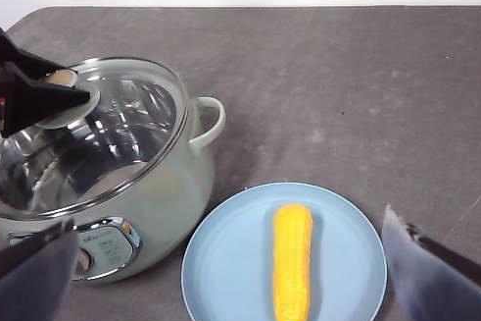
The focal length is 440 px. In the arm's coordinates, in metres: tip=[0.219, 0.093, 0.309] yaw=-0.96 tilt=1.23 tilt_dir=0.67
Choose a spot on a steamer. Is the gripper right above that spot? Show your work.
Steamer: at (177, 187)
Spot straight below the gripper: below the image
Offset right in the image ≈ -0.086 m
Offset up in the image ≈ 0.218 m
Image right, in the arm's axes = (cos(yaw), sin(yaw)) = (cos(-0.96), sin(-0.96)) = (0.574, -0.819)
Image up, in the arm's axes = (-sin(yaw), cos(yaw)) = (0.819, 0.574)
Move = offset right * image right + offset up * image up = -0.086 * (0.574, -0.819) + 0.218 * (0.819, 0.574) = (0.129, 0.196) m
Goal = tip + move = (0.219, 0.093) + (0.129, 0.196) = (0.348, 0.289) m
Length of the move = sqrt(0.129^2 + 0.196^2) = 0.235 m
Lined up (within 0.02 m)? 0.235 >= 0.02, so no
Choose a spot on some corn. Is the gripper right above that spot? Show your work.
Corn: at (292, 269)
Spot straight below the gripper: below the image
Offset right in the image ≈ 0.017 m
Offset up in the image ≈ 0.150 m
Image right, in the arm's axes = (cos(yaw), sin(yaw)) = (cos(-0.96), sin(-0.96)) = (0.574, -0.819)
Image up, in the arm's axes = (-sin(yaw), cos(yaw)) = (0.819, 0.574)
Move = offset right * image right + offset up * image up = 0.017 * (0.574, -0.819) + 0.150 * (0.819, 0.574) = (0.133, 0.072) m
Goal = tip + move = (0.219, 0.093) + (0.133, 0.072) = (0.352, 0.165) m
Length of the move = sqrt(0.133^2 + 0.072^2) = 0.151 m
Lined up (within 0.02 m)? 0.151 >= 0.02, so no
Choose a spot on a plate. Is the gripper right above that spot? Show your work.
Plate: at (226, 284)
Spot straight below the gripper: below the image
Offset right in the image ≈ -0.051 m
Offset up in the image ≈ 0.161 m
Image right, in the arm's axes = (cos(yaw), sin(yaw)) = (cos(-0.96), sin(-0.96)) = (0.574, -0.819)
Image up, in the arm's axes = (-sin(yaw), cos(yaw)) = (0.819, 0.574)
Move = offset right * image right + offset up * image up = -0.051 * (0.574, -0.819) + 0.161 * (0.819, 0.574) = (0.103, 0.134) m
Goal = tip + move = (0.219, 0.093) + (0.103, 0.134) = (0.322, 0.227) m
Length of the move = sqrt(0.103^2 + 0.134^2) = 0.169 m
Lined up (within 0.02 m)? 0.169 >= 0.02, so no
